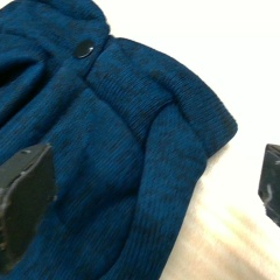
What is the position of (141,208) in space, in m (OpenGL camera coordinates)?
(0.001, -0.026, -0.098)

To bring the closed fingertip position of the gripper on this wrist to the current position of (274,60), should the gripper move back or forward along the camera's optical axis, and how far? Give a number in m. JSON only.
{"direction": "forward", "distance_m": 0.028}

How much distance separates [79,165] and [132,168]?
2.3 centimetres

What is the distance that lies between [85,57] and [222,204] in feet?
0.33

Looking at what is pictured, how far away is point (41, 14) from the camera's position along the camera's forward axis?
0.15 metres

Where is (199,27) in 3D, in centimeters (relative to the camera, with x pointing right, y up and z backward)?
(3.6, 6.9, -15.7)

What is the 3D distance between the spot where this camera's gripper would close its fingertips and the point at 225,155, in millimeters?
38

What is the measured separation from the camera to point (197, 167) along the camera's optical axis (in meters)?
0.11

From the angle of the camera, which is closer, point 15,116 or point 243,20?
point 15,116

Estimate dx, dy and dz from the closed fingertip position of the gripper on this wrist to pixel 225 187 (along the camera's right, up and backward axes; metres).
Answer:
(0.034, -0.016, -0.008)

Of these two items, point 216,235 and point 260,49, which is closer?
point 216,235

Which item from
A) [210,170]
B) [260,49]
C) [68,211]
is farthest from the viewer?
[260,49]

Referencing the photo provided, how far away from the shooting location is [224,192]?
12.0 cm

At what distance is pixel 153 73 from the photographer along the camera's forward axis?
0.12 metres

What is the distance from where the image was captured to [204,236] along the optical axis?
0.11 metres

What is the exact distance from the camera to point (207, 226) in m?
0.12

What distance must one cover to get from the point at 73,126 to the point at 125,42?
0.06m

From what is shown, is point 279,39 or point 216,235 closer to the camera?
point 216,235

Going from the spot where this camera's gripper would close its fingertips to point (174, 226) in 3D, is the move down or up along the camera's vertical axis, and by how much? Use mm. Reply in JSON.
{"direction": "down", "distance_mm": 27}

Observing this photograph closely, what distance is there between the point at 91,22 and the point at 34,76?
0.143 feet

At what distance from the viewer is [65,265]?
0.10 m

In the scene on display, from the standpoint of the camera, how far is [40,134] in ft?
0.37

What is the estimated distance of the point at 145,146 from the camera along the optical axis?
0.357 ft

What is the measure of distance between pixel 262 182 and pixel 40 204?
0.242 feet

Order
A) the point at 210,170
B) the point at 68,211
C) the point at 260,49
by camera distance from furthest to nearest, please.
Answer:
the point at 260,49
the point at 210,170
the point at 68,211

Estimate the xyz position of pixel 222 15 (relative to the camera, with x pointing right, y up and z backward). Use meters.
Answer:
(0.051, 0.077, -0.157)

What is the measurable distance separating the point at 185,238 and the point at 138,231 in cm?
3.0
